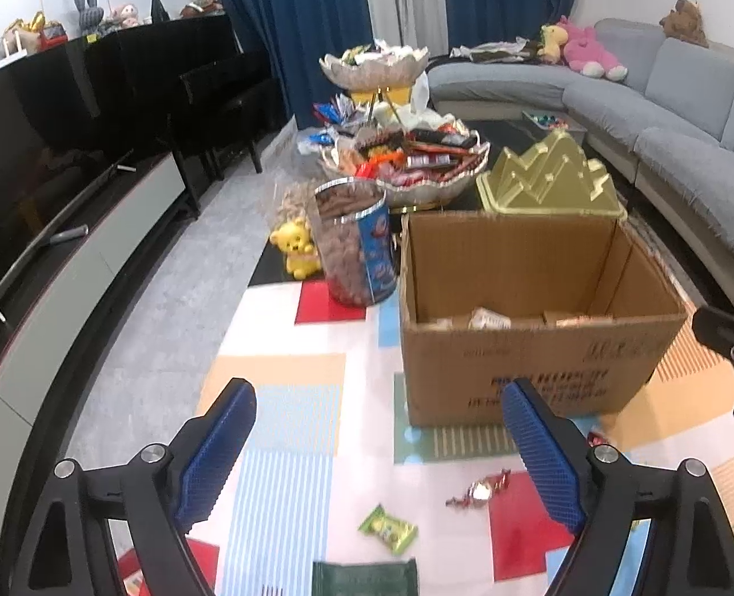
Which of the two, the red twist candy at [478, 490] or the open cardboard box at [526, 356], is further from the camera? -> Between the red twist candy at [478, 490] and the open cardboard box at [526, 356], the one lying at greater depth is the red twist candy.
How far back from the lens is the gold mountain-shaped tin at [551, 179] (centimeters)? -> The distance from the camera to the gold mountain-shaped tin at [551, 179] is 37.3 cm.
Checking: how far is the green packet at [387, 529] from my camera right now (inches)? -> The range from the camera to the green packet at [387, 529] is 9.9 in.
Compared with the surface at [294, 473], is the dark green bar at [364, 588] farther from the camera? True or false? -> False.
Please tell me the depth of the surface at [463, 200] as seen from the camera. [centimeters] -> Along the camera's viewing axis, the surface at [463, 200] is 61.7 cm out.
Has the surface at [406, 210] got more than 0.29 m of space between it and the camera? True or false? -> True.
